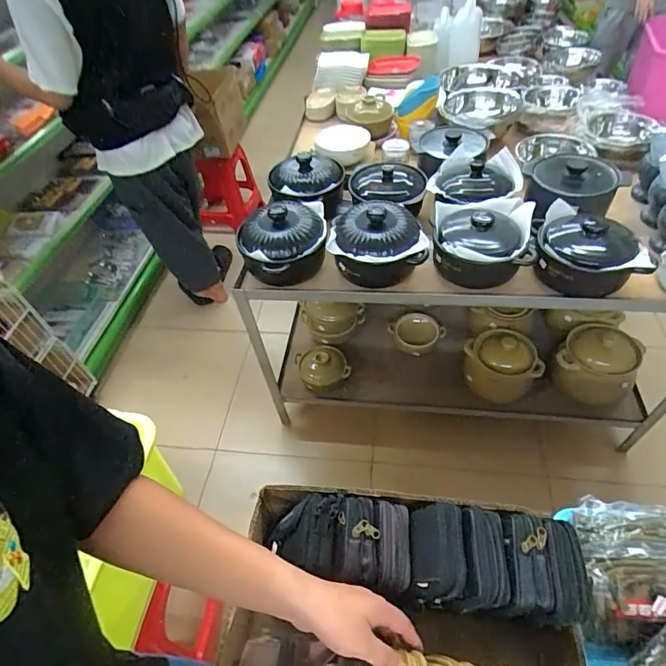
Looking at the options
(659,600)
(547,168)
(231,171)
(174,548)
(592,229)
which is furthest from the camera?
(231,171)

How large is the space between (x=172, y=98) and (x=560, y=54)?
1954 millimetres

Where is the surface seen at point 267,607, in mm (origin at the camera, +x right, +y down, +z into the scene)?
(-67, 281, 439)

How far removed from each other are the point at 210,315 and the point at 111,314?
0.48 metres

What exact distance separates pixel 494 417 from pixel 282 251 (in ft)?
3.15

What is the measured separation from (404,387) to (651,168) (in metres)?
0.99

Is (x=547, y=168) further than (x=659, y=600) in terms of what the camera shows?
Yes

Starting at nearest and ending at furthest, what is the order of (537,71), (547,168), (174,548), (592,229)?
(174,548) < (592,229) < (547,168) < (537,71)

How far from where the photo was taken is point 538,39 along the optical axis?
7.116 feet

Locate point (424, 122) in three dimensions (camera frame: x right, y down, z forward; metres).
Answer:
(0.332, -0.767, 1.561)

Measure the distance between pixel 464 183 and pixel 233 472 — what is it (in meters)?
1.34

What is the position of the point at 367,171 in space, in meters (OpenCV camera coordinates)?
(0.106, -0.499, 1.326)

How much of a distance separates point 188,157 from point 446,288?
1.11m

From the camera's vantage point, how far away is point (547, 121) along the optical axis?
155.5 centimetres

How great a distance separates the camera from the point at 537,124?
1527mm

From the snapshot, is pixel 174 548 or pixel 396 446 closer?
pixel 174 548

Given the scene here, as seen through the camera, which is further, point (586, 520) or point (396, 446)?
point (396, 446)

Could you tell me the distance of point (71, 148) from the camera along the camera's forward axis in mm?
1955

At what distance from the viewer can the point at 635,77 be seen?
203.1cm

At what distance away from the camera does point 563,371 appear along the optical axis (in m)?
1.41

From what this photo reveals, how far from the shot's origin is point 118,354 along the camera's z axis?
2107mm

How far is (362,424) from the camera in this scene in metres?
1.64

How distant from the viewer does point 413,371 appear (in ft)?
5.35
